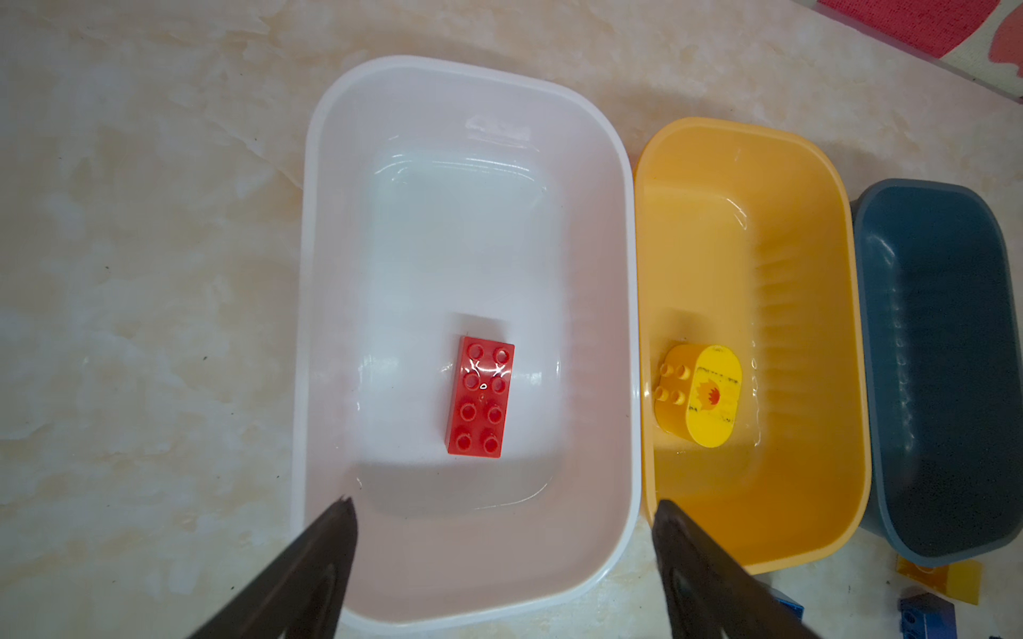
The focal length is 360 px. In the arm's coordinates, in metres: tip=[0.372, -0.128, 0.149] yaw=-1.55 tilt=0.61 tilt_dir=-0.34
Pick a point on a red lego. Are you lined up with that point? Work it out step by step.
Red lego: at (474, 427)
Going straight down, the gripper lands at: (452, 429)
Offset right in the image ≈ 0.013 m
Offset up in the image ≈ 0.000 m
Image right, in the arm's axes = (cos(yaw), sin(yaw)) = (cos(-1.55), sin(-1.55)) = (0.021, -1.000)
Image up, in the arm's axes = (-sin(yaw), cos(yaw)) = (1.000, 0.021)
Move = offset right × image right + offset up × image up = 0.013 × (0.021, -1.000) + 0.000 × (1.000, 0.021) = (0.000, -0.013) m
Target = tip + move = (0.372, -0.128) + (0.000, -0.013) = (0.372, -0.141) m
Length of the move = √(0.000² + (-0.013)²) = 0.013 m
Lined up (within 0.02 m)? 0.013 < 0.02, so yes
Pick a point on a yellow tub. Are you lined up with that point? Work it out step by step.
Yellow tub: at (744, 224)
Going straight down, the gripper lands at: (452, 429)
Offset right in the image ≈ 0.235 m
Offset up in the image ≈ 0.135 m
Image right, in the arm's axes = (cos(yaw), sin(yaw)) = (cos(-1.55), sin(-1.55)) = (0.021, -1.000)
Image up, in the arm's axes = (-sin(yaw), cos(yaw)) = (1.000, 0.021)
Move = offset right × image right + offset up × image up = 0.235 × (0.021, -1.000) + 0.135 × (1.000, 0.021) = (0.140, -0.232) m
Target = tip + move = (0.372, -0.128) + (0.140, -0.232) = (0.512, -0.360) m
Length of the move = √(0.140² + (-0.232)²) = 0.271 m
Lined up (within 0.02 m)? 0.271 ≥ 0.02, so no
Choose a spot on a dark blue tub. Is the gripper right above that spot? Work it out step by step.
Dark blue tub: at (928, 245)
Going straight down, the gripper lands at: (452, 429)
Offset right in the image ≈ 0.405 m
Offset up in the image ≈ 0.124 m
Image right, in the arm's axes = (cos(yaw), sin(yaw)) = (cos(-1.55), sin(-1.55)) = (0.021, -1.000)
Image up, in the arm's axes = (-sin(yaw), cos(yaw)) = (1.000, 0.021)
Move = offset right × image right + offset up × image up = 0.405 × (0.021, -1.000) + 0.124 × (1.000, 0.021) = (0.133, -0.402) m
Target = tip + move = (0.372, -0.128) + (0.133, -0.402) = (0.505, -0.530) m
Length of the move = √(0.133² + (-0.402)²) = 0.423 m
Lined up (within 0.02 m)? 0.423 ≥ 0.02, so no
